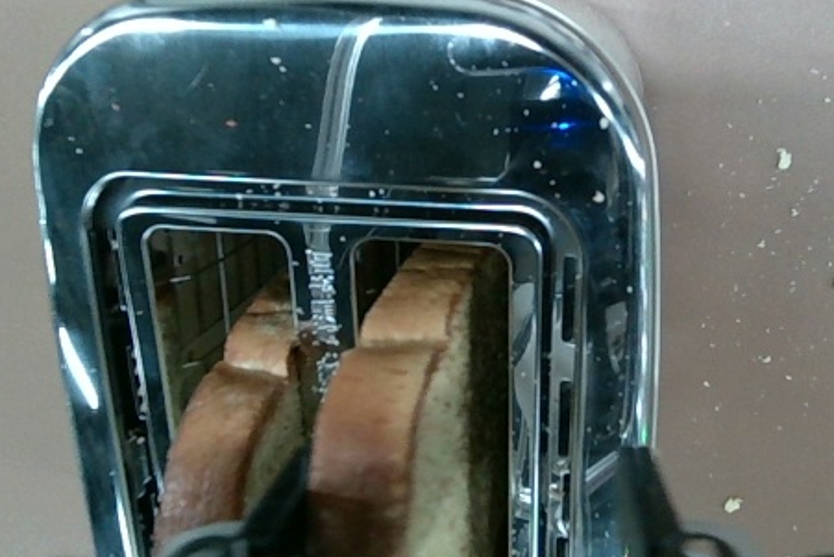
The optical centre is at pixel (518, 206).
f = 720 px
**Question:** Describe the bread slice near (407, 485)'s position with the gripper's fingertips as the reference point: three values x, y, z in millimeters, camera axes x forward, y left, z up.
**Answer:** [-30, 10, 10]

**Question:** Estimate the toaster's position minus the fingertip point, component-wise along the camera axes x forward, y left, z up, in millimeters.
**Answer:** [-12, 34, 80]

